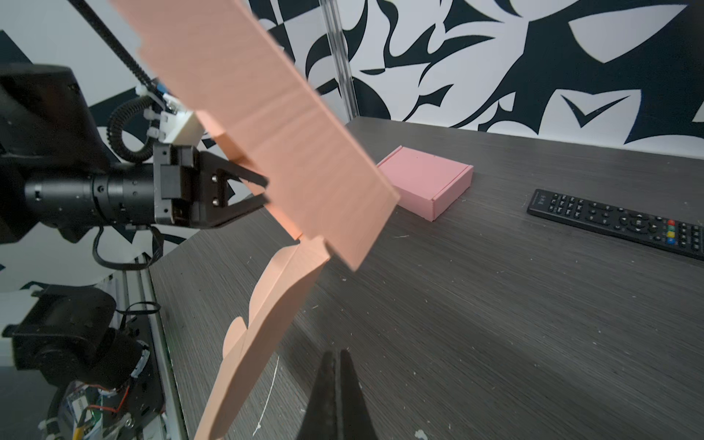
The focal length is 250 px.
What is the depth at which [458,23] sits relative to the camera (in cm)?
50.8

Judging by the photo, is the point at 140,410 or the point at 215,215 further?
the point at 140,410

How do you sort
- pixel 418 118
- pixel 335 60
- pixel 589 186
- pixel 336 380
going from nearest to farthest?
pixel 336 380, pixel 589 186, pixel 418 118, pixel 335 60

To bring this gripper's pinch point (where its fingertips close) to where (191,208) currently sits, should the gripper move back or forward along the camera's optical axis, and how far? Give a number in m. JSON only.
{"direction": "forward", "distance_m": 0.136}

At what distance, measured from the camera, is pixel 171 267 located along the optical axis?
545 mm

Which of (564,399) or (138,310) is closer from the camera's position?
(564,399)

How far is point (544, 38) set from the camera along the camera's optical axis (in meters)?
0.43

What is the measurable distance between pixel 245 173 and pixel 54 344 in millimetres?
291

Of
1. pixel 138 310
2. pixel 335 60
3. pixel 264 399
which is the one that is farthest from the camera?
pixel 335 60

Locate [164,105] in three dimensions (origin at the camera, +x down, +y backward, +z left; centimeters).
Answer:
(-11.1, -24.9, 17.3)

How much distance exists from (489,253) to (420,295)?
0.11m

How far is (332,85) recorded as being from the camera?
80.0 centimetres

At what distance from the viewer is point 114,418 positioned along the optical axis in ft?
1.05

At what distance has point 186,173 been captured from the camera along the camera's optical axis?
0.22 m

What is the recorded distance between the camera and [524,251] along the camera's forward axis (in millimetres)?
325

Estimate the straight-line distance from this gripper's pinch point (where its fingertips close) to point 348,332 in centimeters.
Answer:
24.1

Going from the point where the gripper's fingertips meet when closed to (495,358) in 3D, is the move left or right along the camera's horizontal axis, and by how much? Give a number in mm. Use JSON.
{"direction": "right", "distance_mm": 166}

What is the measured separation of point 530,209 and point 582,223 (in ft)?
0.18

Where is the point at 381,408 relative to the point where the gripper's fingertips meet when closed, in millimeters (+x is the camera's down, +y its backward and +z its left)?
(129, -160, -48)

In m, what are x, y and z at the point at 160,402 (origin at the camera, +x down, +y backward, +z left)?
(0.223, -0.325, 0.231)

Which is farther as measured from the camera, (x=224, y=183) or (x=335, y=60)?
(x=335, y=60)

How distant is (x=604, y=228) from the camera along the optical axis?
0.982 feet

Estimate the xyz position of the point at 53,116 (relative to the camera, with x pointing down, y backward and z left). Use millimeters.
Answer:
(-75, -185, 213)

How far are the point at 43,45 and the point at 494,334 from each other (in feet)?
2.62

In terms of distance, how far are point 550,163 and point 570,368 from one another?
1.069 feet

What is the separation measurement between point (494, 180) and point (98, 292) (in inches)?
24.69

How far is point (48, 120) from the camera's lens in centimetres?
18.4
